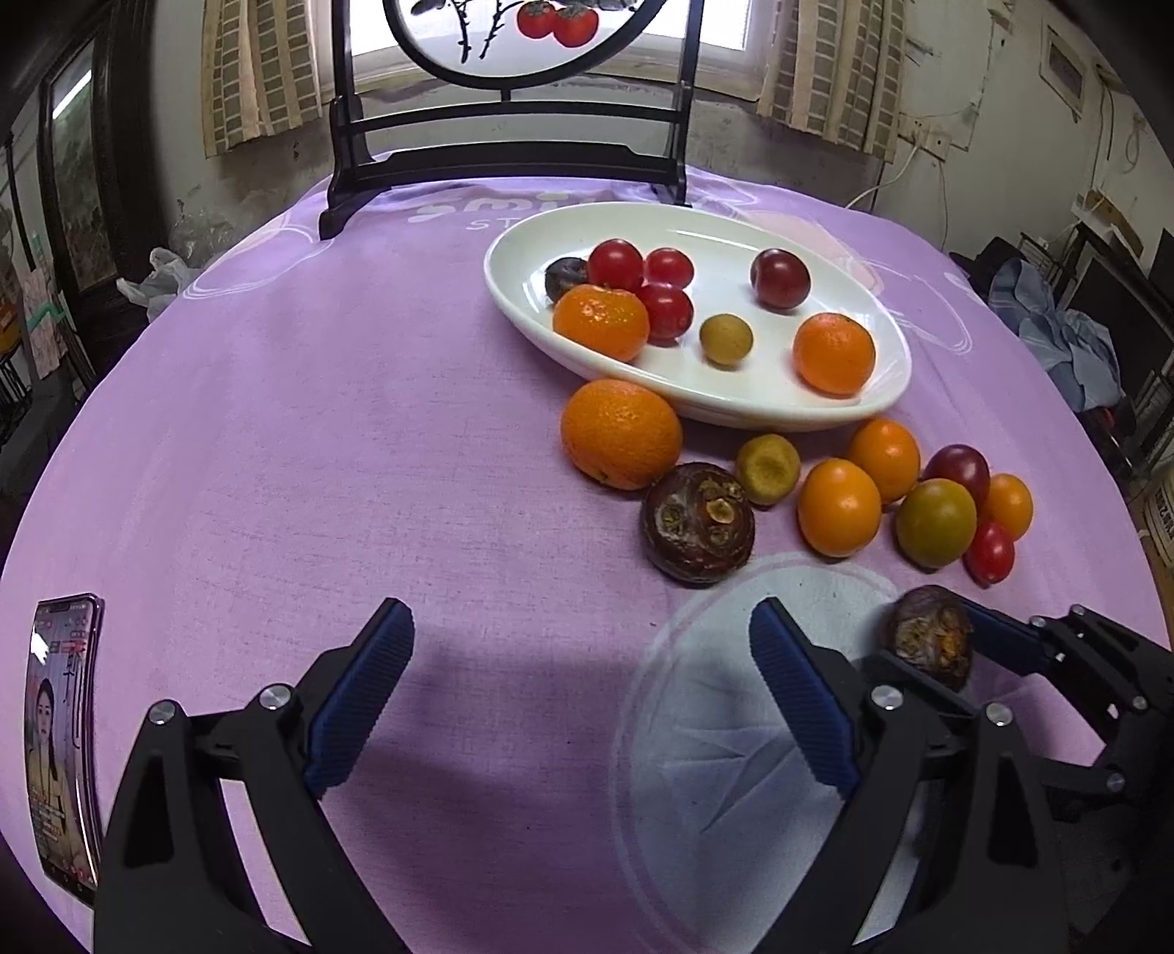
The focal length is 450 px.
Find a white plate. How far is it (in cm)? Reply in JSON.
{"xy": [756, 402], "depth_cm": 15.3}
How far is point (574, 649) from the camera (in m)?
0.135
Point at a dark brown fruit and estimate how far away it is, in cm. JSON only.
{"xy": [695, 514], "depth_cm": 14.1}
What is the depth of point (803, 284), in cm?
24.2
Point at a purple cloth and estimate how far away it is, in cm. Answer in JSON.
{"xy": [332, 432], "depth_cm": 18.2}
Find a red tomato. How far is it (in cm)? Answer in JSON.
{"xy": [617, 263], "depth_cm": 19.7}
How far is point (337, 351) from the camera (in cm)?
21.7
